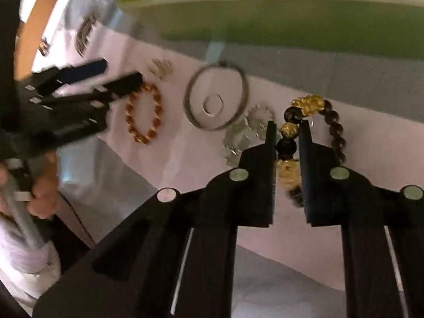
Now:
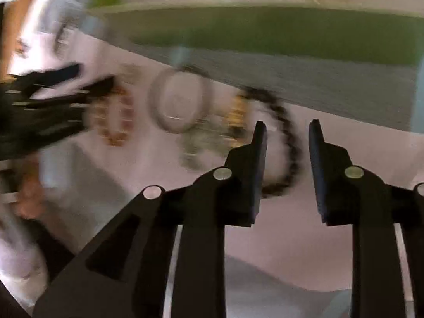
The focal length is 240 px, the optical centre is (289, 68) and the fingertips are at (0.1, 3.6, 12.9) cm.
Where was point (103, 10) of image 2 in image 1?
[132, 5]
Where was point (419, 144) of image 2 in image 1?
out of view
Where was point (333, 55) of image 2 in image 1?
[375, 51]
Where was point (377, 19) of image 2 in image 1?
[422, 14]
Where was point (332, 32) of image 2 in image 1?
[375, 27]
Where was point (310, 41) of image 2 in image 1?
[352, 36]
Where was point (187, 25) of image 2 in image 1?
[220, 19]
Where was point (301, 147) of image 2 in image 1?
[346, 145]
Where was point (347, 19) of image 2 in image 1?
[392, 13]
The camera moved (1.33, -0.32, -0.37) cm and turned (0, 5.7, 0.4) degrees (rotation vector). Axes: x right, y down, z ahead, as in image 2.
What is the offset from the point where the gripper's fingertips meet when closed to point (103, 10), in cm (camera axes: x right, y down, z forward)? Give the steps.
Match in image 1: (132, 5)
Lens distortion: too large to triangulate
Depth ~ 14.7 cm
Right of the camera ~ -15.1 cm
Down from the camera ~ -4.7 cm
From the fingertips = (right, down, depth) - fingertips = (-15.1, -4.7, 14.7) - (0.1, 3.6, 12.9) = (-15.2, -8.3, 1.8) cm
Between the fingers? no
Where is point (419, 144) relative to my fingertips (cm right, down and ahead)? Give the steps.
Match in image 1: out of view, so can't triangulate
Depth ~ 14.7 cm
Right of the camera ~ 9.3 cm
Down from the camera ~ 5.4 cm
From the fingertips = (right, down, depth) - fingertips = (9.3, 5.4, 14.7) - (0.1, 3.6, 12.9) = (9.2, 1.8, 1.8) cm
Between the fingers? no
